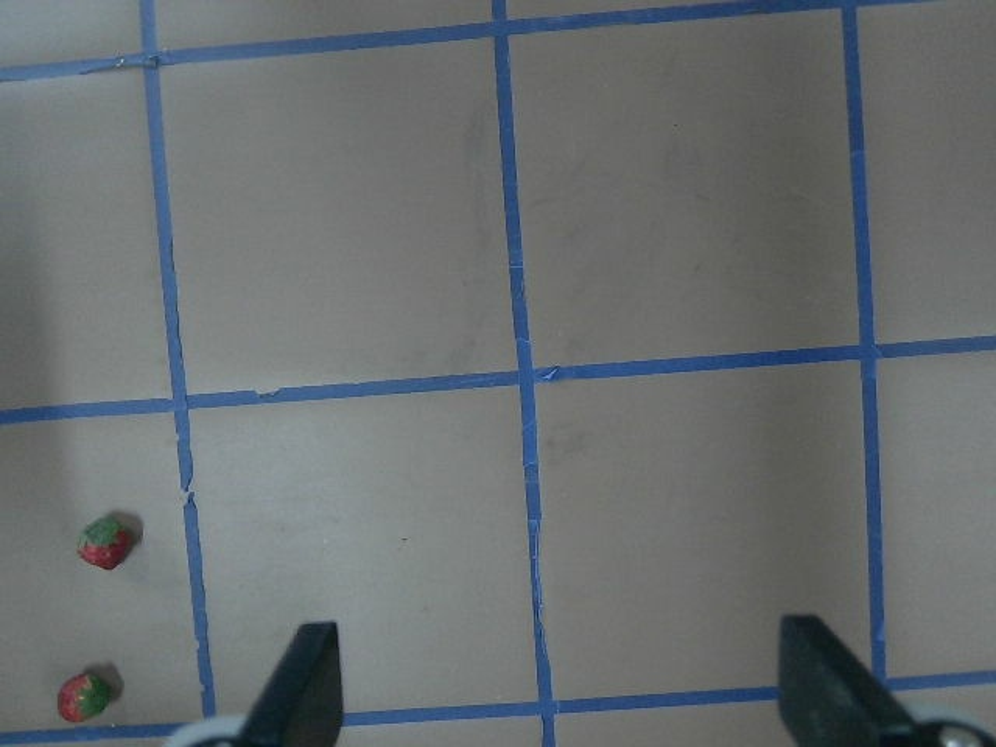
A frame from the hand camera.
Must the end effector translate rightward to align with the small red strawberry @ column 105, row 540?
No
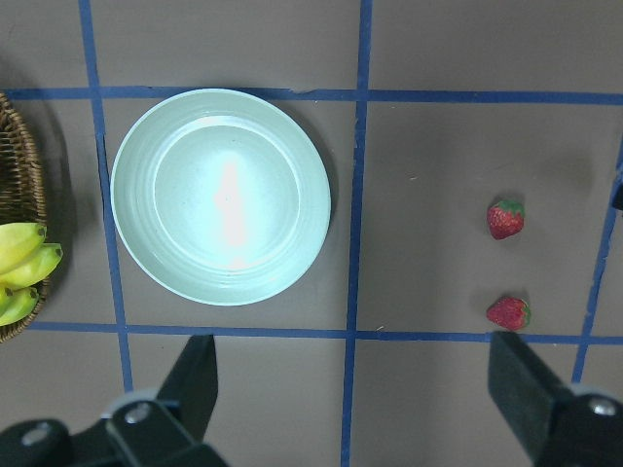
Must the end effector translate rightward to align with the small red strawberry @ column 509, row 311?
Yes
